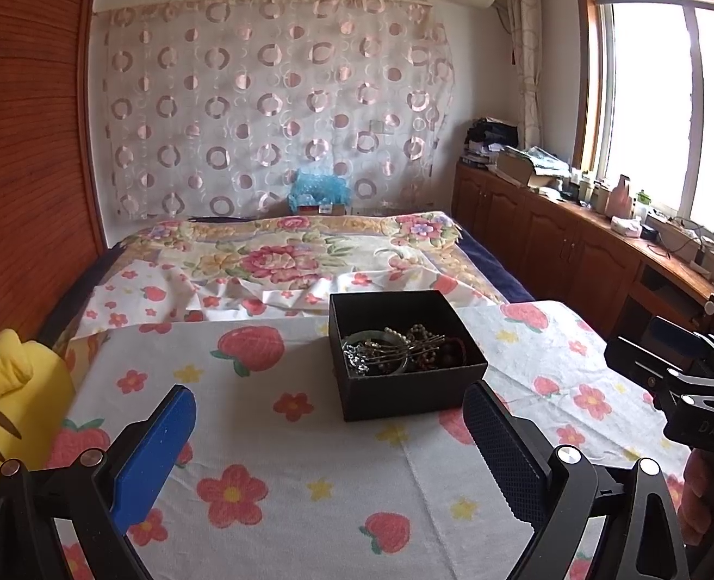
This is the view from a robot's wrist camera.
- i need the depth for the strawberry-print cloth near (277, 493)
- approx. 21 centimeters
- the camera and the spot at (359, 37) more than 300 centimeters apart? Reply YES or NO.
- NO
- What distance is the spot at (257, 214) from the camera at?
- approx. 208 centimeters
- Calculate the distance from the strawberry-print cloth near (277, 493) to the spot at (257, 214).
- approx. 206 centimeters
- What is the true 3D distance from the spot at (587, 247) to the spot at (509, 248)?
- approx. 59 centimeters
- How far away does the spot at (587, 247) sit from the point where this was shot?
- approx. 124 centimeters
